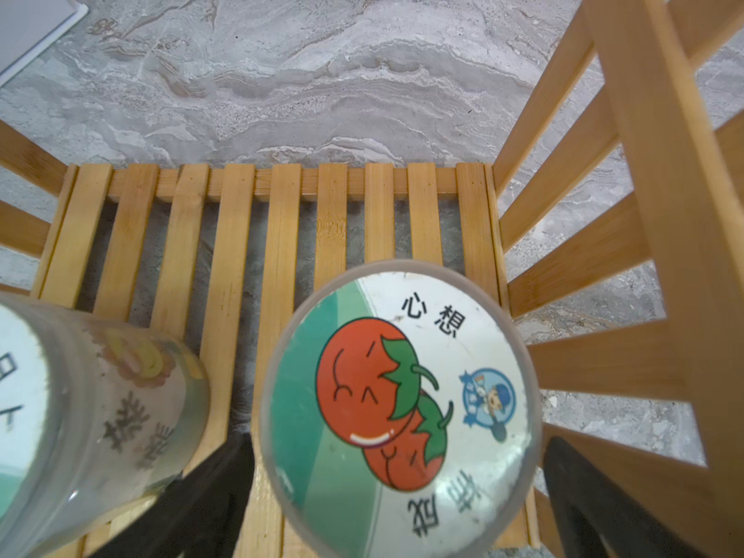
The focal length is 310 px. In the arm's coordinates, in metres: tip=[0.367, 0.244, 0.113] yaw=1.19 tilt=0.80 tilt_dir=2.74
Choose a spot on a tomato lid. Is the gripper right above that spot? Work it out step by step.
Tomato lid: pixel (401, 409)
Going straight down, the gripper lands at: (399, 452)
Gap right in the picture ≈ 0.001 m
Gap up in the picture ≈ 0.012 m
Picture right, in the arm's axes = (cos(yaw), sin(yaw)) = (cos(1.19), sin(1.19)) = (0.372, 0.928)
Picture up, in the arm's axes = (-sin(yaw), cos(yaw)) = (-0.928, 0.372)
Move = gap right × picture right + gap up × picture up = 0.001 × (0.372, 0.928) + 0.012 × (-0.928, 0.372) = (-0.011, 0.005) m
New position = tip + move = (0.367, 0.244) + (-0.011, 0.005) = (0.356, 0.249) m
Length of the move = √((-0.011)² + 0.005²) = 0.012 m
Lined up (within 0.02 m)? 0.012 < 0.02, so yes
